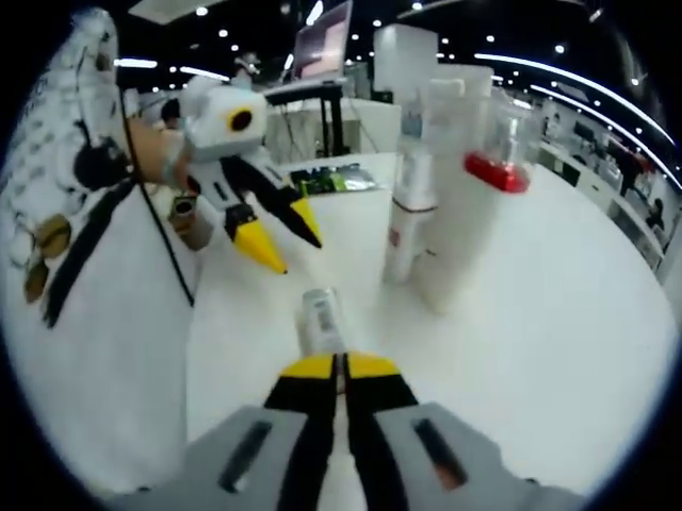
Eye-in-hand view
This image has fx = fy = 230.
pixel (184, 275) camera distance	18.9 cm.
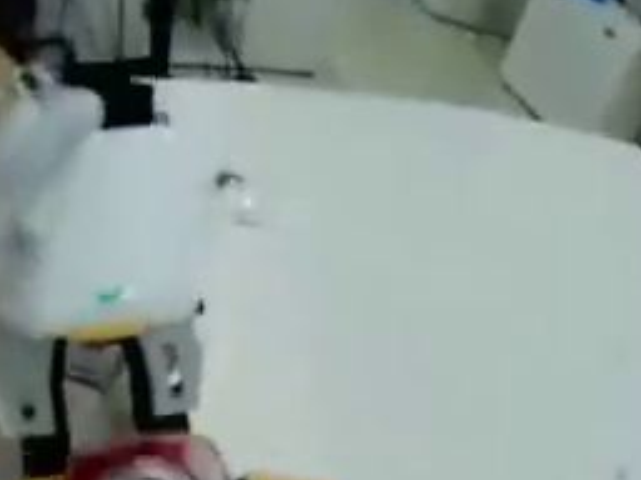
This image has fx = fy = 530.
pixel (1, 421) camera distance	17.8 cm.
